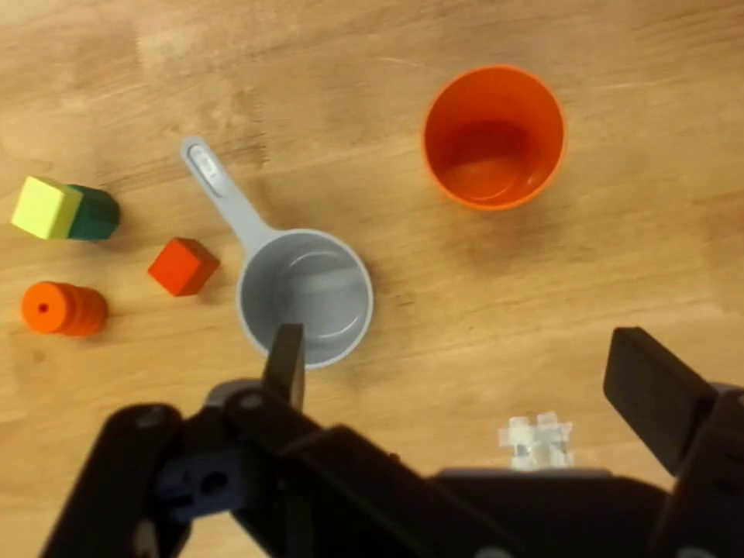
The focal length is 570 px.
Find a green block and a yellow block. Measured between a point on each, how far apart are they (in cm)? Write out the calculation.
Green block: at (98, 215), depth ~ 40.5 cm
Yellow block: at (41, 207), depth ~ 36.8 cm
Difference across the image ~ 2.0 cm
Depth difference = 40.5 - 36.8 = 3.7 cm
Straight-line distance = sqrt(difference across the image**2 + depth difference**2) = sqrt(2.0**2 + 3.7**2) = 4.2 cm
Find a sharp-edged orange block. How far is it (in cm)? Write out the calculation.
Location: (180, 268)
Edge pixels: (166, 290), (201, 244)
Size in pixels = sqrt((201 - 166)**2 + (290 - 244)**2) = 58 px
Real size ~ 4.0 cm
Depth = focal length * real size / size in pixels = 570 * 4.0 / 58 = 39.3 cm
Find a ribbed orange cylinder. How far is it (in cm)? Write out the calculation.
Location: (74, 311)
Edge pixels: (62, 335), (67, 283)
Size in pixels = sqrt((67 - 62)**2 + (335 - 283)**2) = 52 px
Real size ~ 3.7 cm
Depth = focal length * real size / size in pixels = 570 * 3.7 / 52 = 40.6 cm
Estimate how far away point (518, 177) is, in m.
0.379
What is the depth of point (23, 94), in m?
0.441
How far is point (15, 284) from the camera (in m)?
0.446
